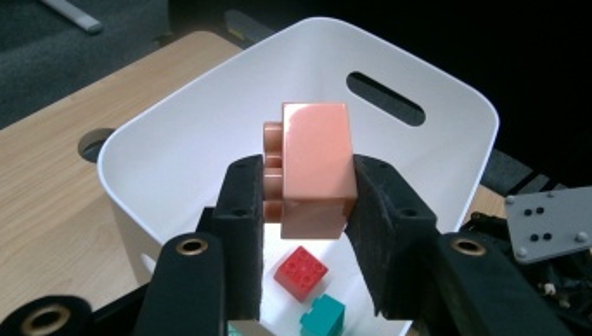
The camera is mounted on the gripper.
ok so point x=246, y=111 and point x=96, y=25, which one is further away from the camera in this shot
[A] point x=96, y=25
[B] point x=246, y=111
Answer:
A
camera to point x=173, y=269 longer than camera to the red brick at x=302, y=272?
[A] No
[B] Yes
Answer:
A
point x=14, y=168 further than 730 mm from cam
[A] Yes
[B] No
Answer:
B
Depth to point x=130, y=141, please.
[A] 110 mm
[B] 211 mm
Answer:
B
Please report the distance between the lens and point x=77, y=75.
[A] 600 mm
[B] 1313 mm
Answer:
B
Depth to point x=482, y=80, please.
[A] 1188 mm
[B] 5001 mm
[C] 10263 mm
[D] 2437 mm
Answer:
A
